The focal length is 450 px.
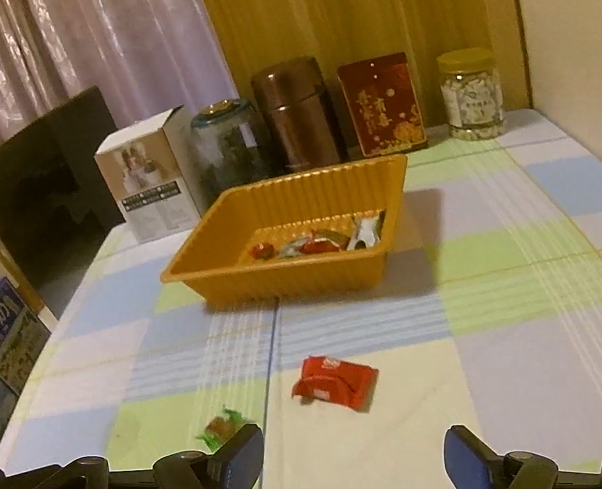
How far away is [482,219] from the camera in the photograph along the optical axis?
511 millimetres

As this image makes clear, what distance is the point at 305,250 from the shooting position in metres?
0.520

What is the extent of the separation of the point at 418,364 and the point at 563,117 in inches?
21.07

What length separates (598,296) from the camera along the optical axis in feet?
1.154

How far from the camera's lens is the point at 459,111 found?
2.248 ft

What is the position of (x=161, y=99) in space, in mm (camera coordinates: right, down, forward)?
(-529, -560, 1610)

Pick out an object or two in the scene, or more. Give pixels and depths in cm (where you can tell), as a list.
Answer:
- green-wrapped candy (221, 428)
- orange tray (208, 221): 61.1 cm
- red packet (333, 382): 35.8 cm

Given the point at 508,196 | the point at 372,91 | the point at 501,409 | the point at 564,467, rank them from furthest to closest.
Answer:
the point at 372,91, the point at 508,196, the point at 501,409, the point at 564,467

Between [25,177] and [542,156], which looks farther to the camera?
[25,177]

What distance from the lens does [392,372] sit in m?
0.369

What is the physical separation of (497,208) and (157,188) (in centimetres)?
51.5

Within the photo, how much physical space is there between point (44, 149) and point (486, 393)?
0.972 meters

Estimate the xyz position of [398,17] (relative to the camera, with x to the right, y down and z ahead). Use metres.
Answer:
(0.150, -0.390, 0.692)

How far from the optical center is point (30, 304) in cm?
110.2

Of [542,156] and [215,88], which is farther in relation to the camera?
[215,88]

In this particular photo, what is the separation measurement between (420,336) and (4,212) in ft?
3.419

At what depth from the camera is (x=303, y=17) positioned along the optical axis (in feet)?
2.291

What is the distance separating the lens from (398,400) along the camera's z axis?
0.342 metres
